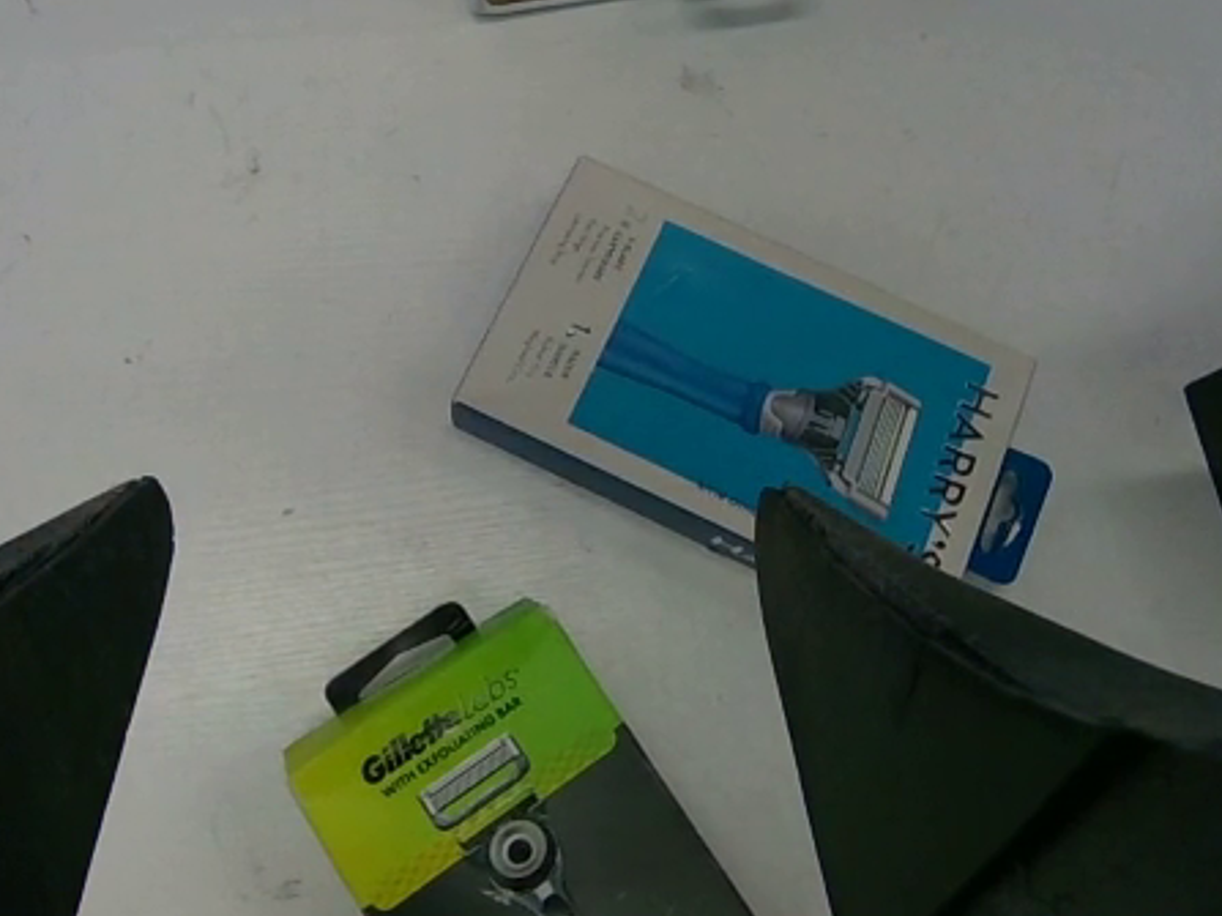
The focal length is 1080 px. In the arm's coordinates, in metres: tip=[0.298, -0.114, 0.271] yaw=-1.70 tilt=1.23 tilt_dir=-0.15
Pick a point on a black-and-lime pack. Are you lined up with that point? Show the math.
Black-and-lime pack: at (537, 884)
Going straight down, the gripper lands at: (461, 649)
Error right in the picture: about 0.024 m
Error up in the picture: about -0.068 m
Picture right, in the arm's axes = (cos(yaw), sin(yaw)) = (cos(-1.70), sin(-1.70)) = (-0.129, -0.992)
Picture up, in the arm's axes = (-sin(yaw), cos(yaw)) = (0.992, -0.129)
Move = error right * picture right + error up * picture up = 0.024 * (-0.129, -0.992) + (-0.068) * (0.992, -0.129) = (-0.071, -0.015) m
Goal = tip + move = (0.298, -0.114) + (-0.071, -0.015) = (0.227, -0.129) m
Distance to move = sqrt((-0.071)^2 + (-0.015)^2) = 0.073 m
Lined up (within 0.02 m)? 0.073 >= 0.02, so no
